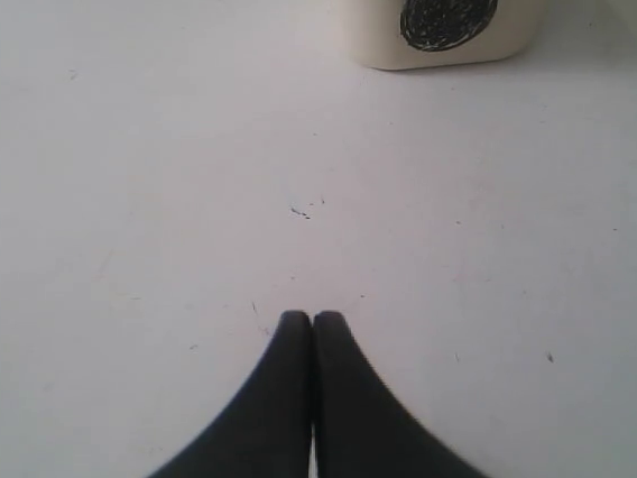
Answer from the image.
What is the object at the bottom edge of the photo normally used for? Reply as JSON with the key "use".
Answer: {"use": "gripping and picking up objects"}
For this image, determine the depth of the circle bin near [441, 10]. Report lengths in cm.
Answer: Estimated at 37.8 cm.
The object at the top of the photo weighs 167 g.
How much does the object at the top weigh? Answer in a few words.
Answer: 167 g
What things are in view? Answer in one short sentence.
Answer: There is a beige container with a black scribbled patch, a pair of black gripper fingers, and a pale surface with small dark marks.
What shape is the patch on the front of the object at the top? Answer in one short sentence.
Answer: The patch is a rounded oval.
